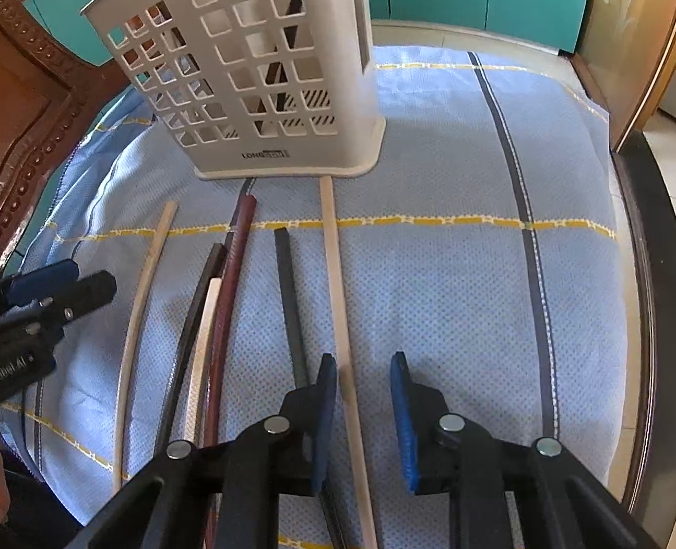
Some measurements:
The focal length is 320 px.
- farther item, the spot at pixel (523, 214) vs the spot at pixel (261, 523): spot at pixel (523, 214)
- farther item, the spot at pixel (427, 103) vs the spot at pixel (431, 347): spot at pixel (427, 103)
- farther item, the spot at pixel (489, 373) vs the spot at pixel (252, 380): spot at pixel (252, 380)
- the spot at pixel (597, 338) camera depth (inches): 4
